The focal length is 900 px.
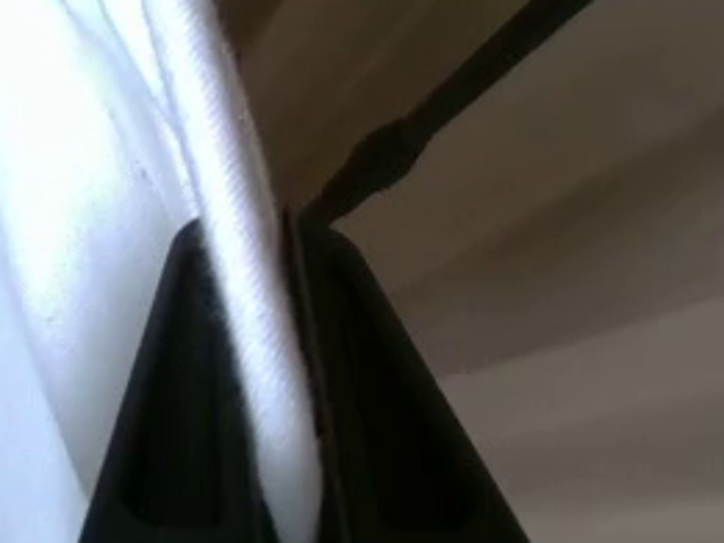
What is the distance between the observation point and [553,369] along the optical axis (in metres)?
0.849

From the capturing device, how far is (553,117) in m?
0.701

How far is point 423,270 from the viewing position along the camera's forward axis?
918mm

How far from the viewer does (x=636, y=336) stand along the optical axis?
2.463 ft

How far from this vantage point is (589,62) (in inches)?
25.58

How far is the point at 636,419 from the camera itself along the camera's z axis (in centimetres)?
79.6

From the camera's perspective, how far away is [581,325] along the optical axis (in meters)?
0.793

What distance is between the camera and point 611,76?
64.1 centimetres

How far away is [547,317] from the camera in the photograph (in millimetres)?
821
